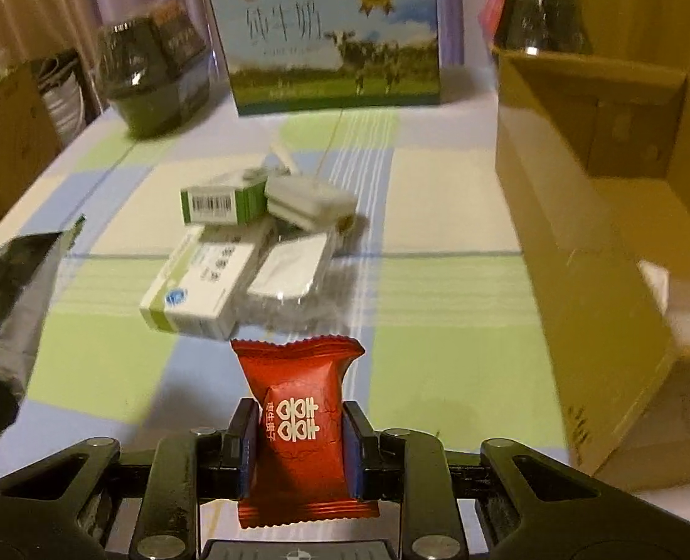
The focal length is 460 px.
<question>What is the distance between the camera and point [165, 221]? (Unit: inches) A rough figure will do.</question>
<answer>Maybe 18 inches.</answer>
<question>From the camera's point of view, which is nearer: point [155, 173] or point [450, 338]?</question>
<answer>The nearer one is point [450, 338].</answer>
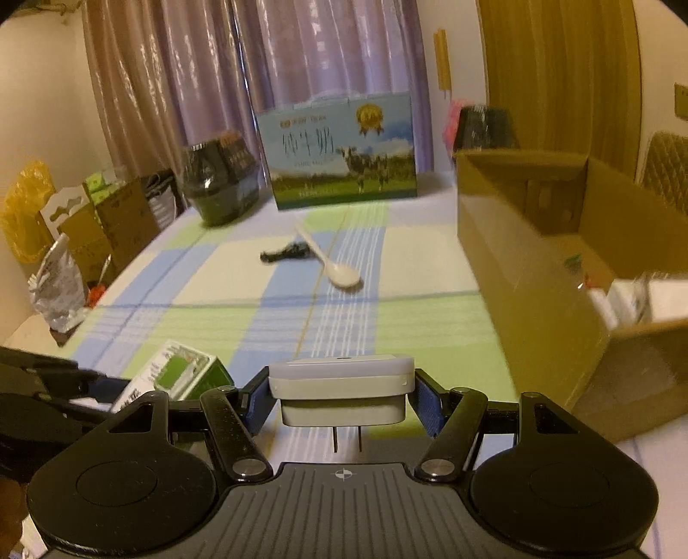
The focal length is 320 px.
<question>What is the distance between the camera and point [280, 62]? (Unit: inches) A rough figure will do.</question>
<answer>Maybe 46 inches.</answer>
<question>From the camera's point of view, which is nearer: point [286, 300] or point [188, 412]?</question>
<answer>The nearer one is point [188, 412].</answer>
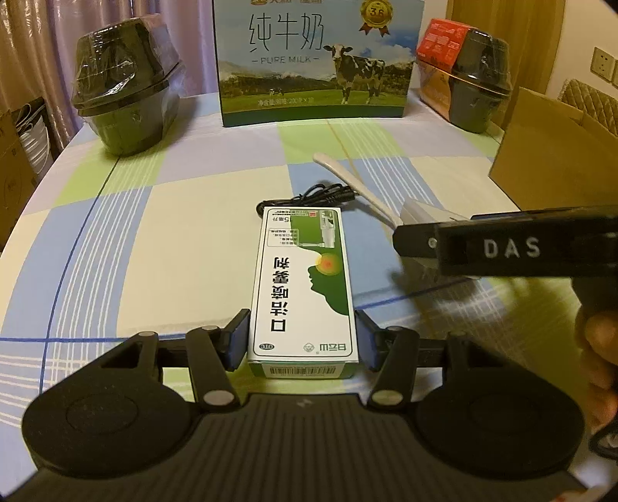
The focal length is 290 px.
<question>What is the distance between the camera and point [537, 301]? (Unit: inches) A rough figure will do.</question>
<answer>Maybe 8 inches.</answer>
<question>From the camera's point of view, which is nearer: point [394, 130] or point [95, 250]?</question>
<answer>The nearer one is point [95, 250].</answer>
